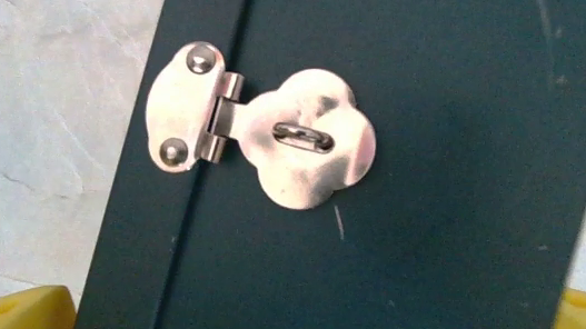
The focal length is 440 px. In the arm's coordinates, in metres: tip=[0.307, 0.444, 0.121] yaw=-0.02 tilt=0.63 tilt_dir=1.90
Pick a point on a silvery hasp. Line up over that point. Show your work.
Silvery hasp: pixel (276, 135)
Spot straight below the gripper: (287, 306)
Gap right in the picture ≈ 0.003 m
Gap up in the picture ≈ 0.034 m
Picture right, in the arm's axes = (cos(yaw), sin(yaw)) = (cos(-0.02), sin(-0.02)) = (1.000, -0.020)
Picture up, in the arm's axes = (-sin(yaw), cos(yaw)) = (0.020, 1.000)
Move = gap right · picture right + gap up · picture up = 0.003 · (1.000, -0.020) + 0.034 · (0.020, 1.000) = (0.004, 0.034) m
New position = tip + move = (0.307, 0.444) + (0.004, 0.034) = (0.311, 0.478) m
Length of the move = √(0.004² + 0.034²) = 0.034 m
Lined up to begin with (within 0.02 m)? 0.034 ≥ 0.02, so no
